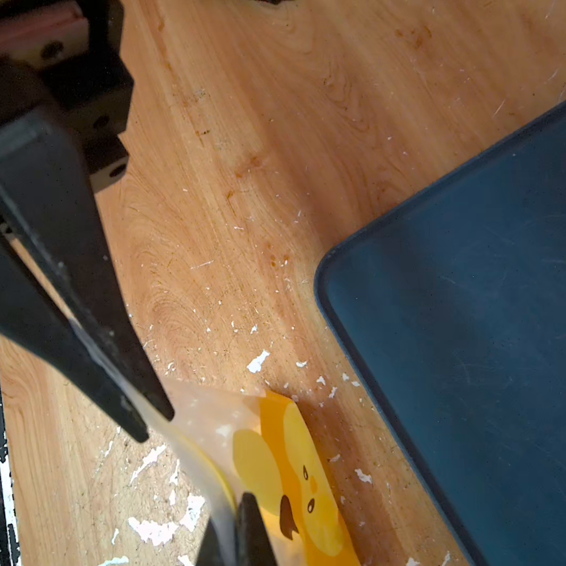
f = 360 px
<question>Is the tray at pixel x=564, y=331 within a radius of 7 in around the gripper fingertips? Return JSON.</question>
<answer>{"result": false}</answer>
